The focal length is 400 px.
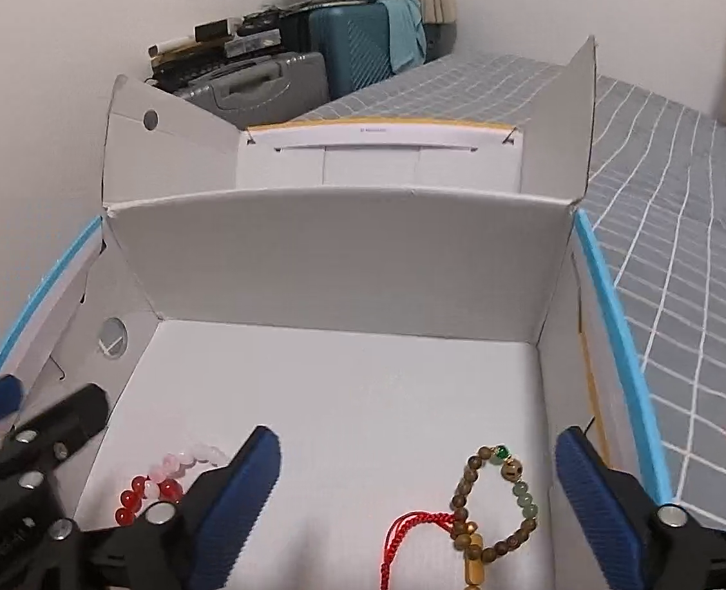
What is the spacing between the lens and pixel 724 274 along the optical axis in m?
0.32

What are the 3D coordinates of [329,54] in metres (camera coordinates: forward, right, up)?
(0.885, -0.107, 0.616)

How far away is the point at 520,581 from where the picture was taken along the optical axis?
15.6cm

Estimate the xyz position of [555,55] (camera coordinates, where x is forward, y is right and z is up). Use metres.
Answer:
(0.925, 0.534, 0.736)

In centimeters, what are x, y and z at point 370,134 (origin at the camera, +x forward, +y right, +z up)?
(43.7, 0.4, 18.7)

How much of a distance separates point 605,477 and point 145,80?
3.590ft

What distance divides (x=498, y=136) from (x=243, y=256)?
31.4 centimetres

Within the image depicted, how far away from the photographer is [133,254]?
0.28 metres

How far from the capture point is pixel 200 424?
25.6 centimetres

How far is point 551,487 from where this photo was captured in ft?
0.62

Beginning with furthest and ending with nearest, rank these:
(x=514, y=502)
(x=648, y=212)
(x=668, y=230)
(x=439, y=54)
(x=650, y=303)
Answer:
(x=439, y=54)
(x=648, y=212)
(x=668, y=230)
(x=650, y=303)
(x=514, y=502)

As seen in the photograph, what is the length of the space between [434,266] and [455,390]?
83mm

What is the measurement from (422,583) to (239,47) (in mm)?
1031

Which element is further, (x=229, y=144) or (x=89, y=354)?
(x=229, y=144)

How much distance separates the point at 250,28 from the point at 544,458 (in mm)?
1084

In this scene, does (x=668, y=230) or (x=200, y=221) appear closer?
(x=200, y=221)

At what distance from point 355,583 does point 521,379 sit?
17.1 cm

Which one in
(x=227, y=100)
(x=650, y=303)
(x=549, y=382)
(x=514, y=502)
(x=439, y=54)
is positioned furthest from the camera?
(x=439, y=54)

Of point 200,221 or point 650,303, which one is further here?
point 650,303

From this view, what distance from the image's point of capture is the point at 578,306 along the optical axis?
0.18 metres

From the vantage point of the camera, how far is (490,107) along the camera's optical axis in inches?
30.26

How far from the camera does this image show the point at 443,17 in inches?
38.58

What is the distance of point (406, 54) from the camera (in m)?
1.02
